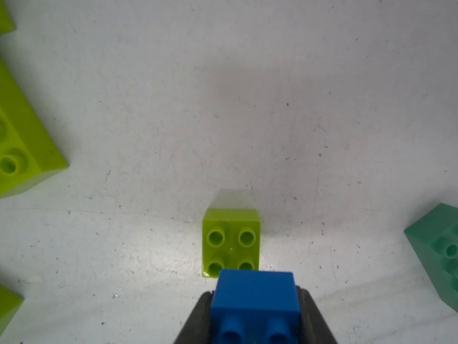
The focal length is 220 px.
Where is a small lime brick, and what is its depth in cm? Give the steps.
Location: (231, 227)
Edges: (202, 243), (259, 243)
Apparent size = 259 - 202 = 57 px
True size ≈ 3.0 cm
Depth = focal length * true size / apparent size = 220 * 3.0 / 57 = 11.6 cm
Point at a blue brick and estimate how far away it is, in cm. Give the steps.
Location: (255, 306)
Edges: (211, 321), (299, 321)
Apparent size = 299 - 211 = 88 px
True size ≈ 3.1 cm
Depth = focal length * true size / apparent size = 220 * 3.1 / 88 = 7.8 cm
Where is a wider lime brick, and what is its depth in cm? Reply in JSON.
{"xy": [5, 153], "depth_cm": 10.3}
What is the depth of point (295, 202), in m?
0.138
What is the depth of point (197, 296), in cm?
14.2
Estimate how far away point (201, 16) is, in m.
0.117
